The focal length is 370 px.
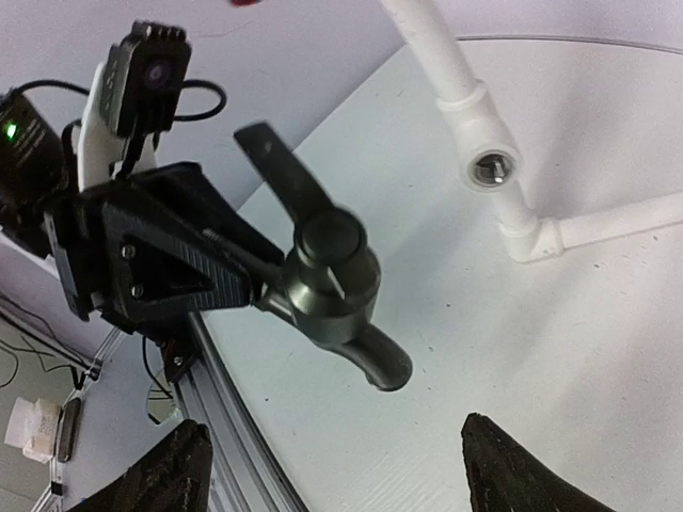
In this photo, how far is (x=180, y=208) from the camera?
17.4 cm

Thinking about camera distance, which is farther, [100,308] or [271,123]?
[271,123]

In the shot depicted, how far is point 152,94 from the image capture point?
144 millimetres

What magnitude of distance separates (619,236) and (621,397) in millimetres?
137

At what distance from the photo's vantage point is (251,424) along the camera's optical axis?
0.370 metres

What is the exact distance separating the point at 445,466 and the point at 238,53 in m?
0.710

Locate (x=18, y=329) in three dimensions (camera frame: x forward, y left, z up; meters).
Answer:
(0.541, 0.634, -0.146)

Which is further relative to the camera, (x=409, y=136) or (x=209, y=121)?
(x=209, y=121)

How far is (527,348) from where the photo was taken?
25.8cm

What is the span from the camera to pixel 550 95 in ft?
1.297

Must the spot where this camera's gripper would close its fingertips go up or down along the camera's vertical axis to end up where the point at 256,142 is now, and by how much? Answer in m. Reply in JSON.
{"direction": "up", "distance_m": 0.090}

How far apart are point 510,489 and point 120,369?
73.0cm

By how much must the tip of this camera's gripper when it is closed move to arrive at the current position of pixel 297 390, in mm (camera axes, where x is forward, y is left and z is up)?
(274, 41, -90)

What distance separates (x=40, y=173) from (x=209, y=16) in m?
0.539

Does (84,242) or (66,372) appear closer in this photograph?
(84,242)

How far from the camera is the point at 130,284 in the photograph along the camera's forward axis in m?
0.158

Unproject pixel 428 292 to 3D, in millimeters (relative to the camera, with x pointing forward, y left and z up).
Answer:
(347, -92, -35)

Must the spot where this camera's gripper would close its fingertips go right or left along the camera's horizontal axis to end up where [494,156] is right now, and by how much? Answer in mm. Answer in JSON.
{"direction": "right", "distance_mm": 88}

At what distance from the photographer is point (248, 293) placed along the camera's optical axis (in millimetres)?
143

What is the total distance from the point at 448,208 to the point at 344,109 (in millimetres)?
413

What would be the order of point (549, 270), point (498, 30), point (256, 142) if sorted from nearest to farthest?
point (256, 142)
point (549, 270)
point (498, 30)

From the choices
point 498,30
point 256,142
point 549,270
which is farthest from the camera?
point 498,30

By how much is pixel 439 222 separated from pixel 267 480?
1.057 feet

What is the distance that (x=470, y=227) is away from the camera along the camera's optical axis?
36.1 centimetres

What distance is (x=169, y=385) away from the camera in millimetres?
488

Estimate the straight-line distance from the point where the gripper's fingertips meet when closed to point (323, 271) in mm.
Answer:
49

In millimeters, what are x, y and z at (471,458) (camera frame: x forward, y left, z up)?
(87, -38, -56)
